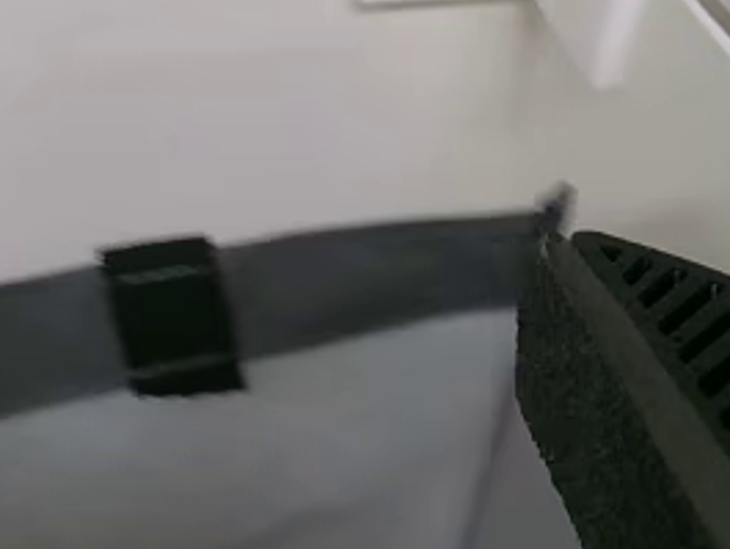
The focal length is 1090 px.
Question: From the camera's point of view, is the spot at 42,260 or the spot at 599,12 farther away?
A: the spot at 599,12
B: the spot at 42,260
Answer: B

Question: From the camera's point of view, is the spot at 701,227 or the spot at 544,122 farther away?
A: the spot at 544,122
B: the spot at 701,227
Answer: A

Question: What's the z-distance of the spot at 530,106 from the camera?
A: 893 mm
B: 437 mm
Answer: B

